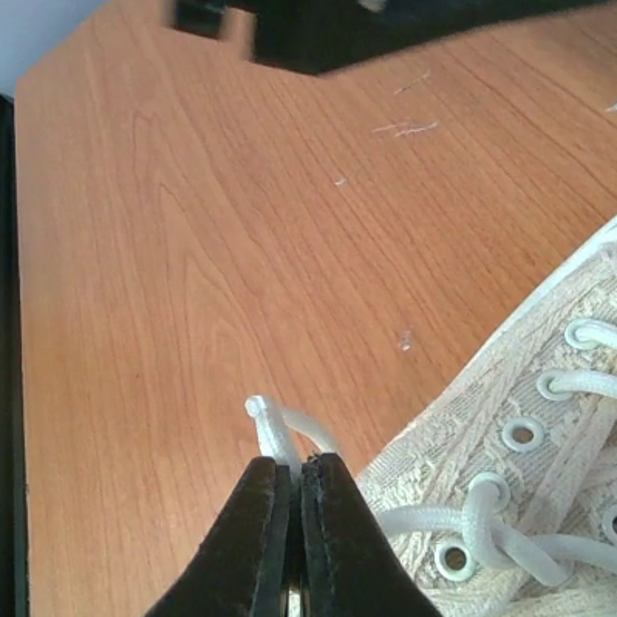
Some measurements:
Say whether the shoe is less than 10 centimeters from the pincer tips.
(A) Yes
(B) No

A

